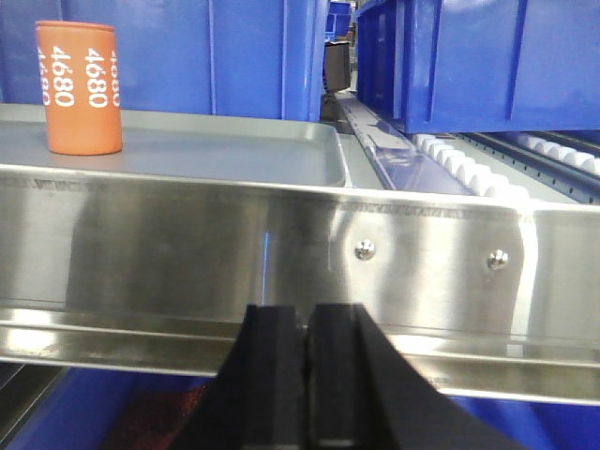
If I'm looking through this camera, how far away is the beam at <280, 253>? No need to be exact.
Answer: 21 cm
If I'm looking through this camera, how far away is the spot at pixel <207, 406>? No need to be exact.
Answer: 8 cm
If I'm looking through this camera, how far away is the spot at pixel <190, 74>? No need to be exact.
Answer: 44 cm
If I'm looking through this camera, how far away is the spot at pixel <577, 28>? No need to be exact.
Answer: 54 cm
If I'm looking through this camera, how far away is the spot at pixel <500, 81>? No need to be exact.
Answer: 55 cm
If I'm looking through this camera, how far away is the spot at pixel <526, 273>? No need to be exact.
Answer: 20 cm
